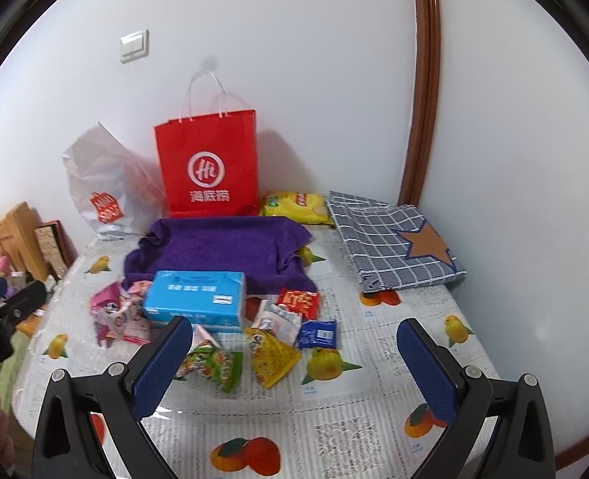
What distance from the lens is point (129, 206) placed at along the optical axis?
1.556 feet

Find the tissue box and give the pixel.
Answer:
[196, 301]

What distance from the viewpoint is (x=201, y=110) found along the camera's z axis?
523mm

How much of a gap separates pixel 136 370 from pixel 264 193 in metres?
0.639

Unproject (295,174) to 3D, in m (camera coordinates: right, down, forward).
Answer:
(0.003, -0.181, 0.659)

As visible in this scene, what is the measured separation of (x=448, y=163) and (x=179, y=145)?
65.1 cm

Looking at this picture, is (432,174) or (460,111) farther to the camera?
(432,174)

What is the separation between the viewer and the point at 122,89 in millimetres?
434

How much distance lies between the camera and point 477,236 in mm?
428

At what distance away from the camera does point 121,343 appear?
292 mm

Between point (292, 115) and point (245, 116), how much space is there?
18.3 cm

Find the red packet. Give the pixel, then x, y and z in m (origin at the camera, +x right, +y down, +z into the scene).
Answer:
(298, 303), at (0.006, 0.100, 0.370)

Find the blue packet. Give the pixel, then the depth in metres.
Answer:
[317, 334], 0.327 metres

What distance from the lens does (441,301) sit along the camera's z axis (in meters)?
0.399

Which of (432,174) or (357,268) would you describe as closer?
(357,268)

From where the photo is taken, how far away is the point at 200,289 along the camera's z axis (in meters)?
0.331

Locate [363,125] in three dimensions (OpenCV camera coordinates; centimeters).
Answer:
(19.0, -31.8, 59.9)

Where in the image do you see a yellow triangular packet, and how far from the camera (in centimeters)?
(273, 357), 28.2 centimeters

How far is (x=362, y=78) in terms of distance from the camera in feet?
1.716

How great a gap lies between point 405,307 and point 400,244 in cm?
17.7

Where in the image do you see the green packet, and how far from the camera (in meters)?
(212, 365), 0.253 meters

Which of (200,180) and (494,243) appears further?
(200,180)
